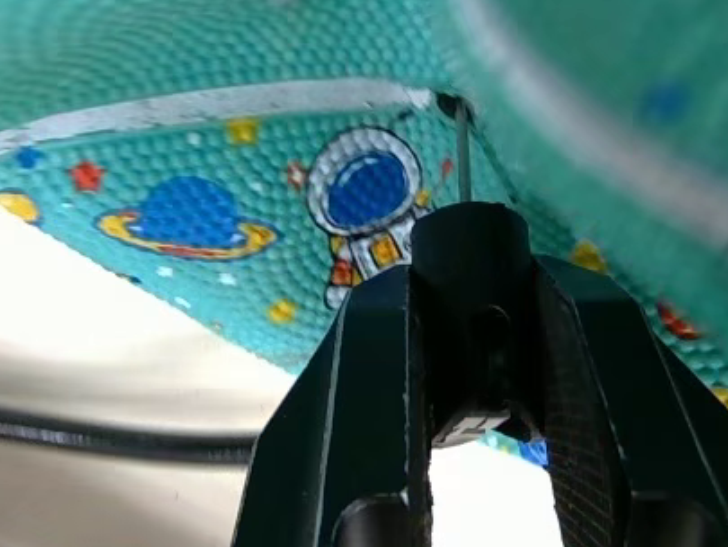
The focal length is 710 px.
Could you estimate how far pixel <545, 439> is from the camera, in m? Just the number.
0.090
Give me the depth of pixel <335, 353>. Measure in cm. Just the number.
7.5
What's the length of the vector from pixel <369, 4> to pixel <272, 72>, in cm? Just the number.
2.0
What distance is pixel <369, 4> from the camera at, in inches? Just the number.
4.4
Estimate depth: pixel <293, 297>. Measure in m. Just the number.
0.134
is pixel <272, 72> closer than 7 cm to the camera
no
